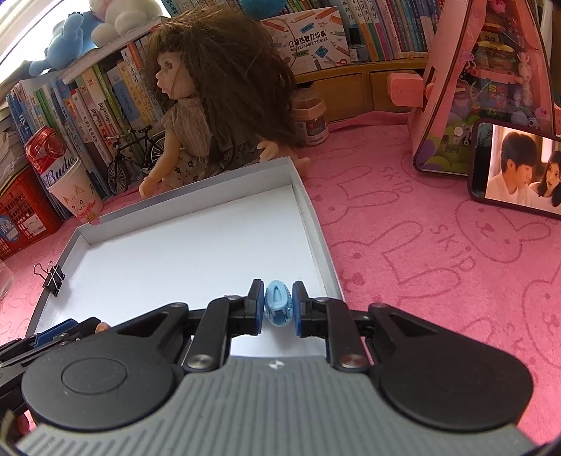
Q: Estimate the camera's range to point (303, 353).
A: Roughly 5.8 in.
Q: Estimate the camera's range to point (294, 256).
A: Roughly 8.1 in.
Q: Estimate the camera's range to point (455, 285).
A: Roughly 5.9 in.
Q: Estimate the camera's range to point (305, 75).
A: Roughly 13.1 in.
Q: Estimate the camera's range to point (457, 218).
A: Roughly 7.6 in.
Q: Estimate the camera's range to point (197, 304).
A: Roughly 7.5 in.
